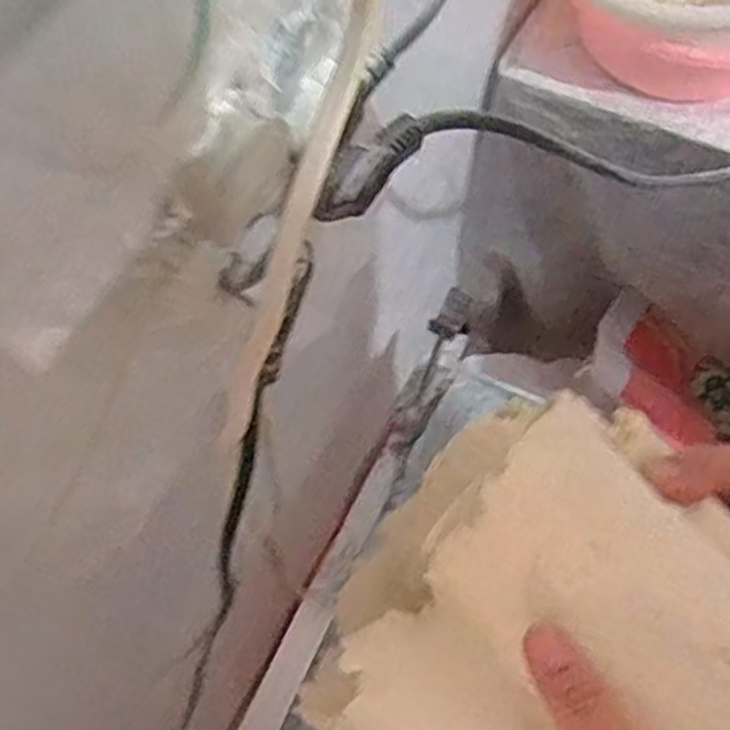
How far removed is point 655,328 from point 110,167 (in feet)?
3.638

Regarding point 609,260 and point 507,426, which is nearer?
point 507,426

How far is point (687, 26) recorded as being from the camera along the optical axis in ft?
2.102

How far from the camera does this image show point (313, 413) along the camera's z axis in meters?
0.796

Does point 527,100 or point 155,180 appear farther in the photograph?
point 527,100

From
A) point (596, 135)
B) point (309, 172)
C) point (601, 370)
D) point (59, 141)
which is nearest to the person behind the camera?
point (59, 141)

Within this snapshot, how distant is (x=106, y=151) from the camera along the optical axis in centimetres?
18.9

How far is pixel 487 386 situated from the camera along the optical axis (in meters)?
0.894

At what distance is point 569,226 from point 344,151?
736 millimetres

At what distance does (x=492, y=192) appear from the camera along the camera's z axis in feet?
3.265

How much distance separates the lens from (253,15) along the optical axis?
0.211 m

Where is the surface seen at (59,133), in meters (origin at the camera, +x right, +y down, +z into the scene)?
(-0.071, -0.054, 0.185)

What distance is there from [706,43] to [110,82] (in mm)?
614

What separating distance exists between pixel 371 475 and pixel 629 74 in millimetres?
450

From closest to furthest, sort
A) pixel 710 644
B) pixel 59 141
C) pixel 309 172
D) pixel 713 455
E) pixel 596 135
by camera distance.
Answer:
pixel 59 141 → pixel 309 172 → pixel 710 644 → pixel 713 455 → pixel 596 135

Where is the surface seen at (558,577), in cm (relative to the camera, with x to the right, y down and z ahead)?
(8.3, 9.1, 33.8)

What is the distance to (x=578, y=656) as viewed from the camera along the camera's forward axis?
1.036 feet

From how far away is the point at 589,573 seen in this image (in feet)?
1.094

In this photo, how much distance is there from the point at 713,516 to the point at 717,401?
0.989 m

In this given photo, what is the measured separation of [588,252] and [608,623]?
76.2cm

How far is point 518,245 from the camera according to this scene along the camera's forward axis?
106.8 centimetres

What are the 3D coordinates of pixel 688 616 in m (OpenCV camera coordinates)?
(0.130, 0.101, 0.318)

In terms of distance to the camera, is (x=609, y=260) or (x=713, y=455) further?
(x=609, y=260)
